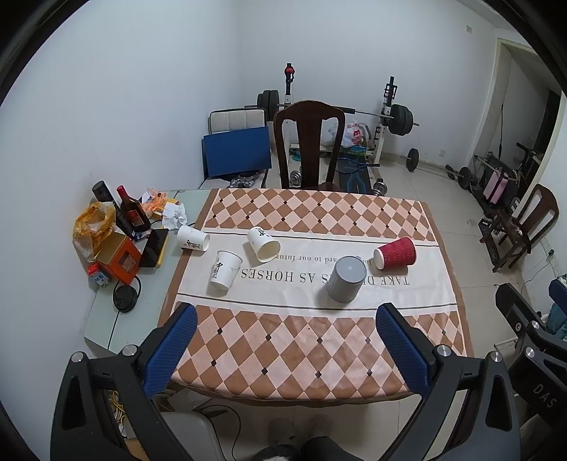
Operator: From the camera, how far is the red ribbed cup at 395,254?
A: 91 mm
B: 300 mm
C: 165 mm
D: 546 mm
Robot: D
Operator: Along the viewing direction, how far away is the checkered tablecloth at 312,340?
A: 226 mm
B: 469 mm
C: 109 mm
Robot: B
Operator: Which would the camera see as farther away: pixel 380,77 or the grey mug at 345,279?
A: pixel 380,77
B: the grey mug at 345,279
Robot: A
